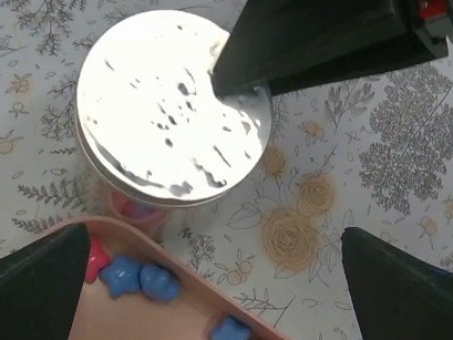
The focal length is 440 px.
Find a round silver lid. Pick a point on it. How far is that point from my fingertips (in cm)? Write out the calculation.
Where the fingertips would meet: pixel (214, 237), depth ~ 14.9 cm
Round silver lid: pixel (172, 144), depth ~ 17.5 cm
Ahead = object depth - fingertip depth = 17.5 - 14.9 = 2.6 cm
Right of the fingertips ~ -1.7 cm
Down from the fingertips ~ -3.4 cm
Distance = sqrt(ahead**2 + right**2 + down**2) = sqrt(2.6**2 + (-1.7)**2 + (-3.4)**2) = 4.6 cm
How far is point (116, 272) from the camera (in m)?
0.24
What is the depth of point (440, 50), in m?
0.17
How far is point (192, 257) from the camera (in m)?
0.27
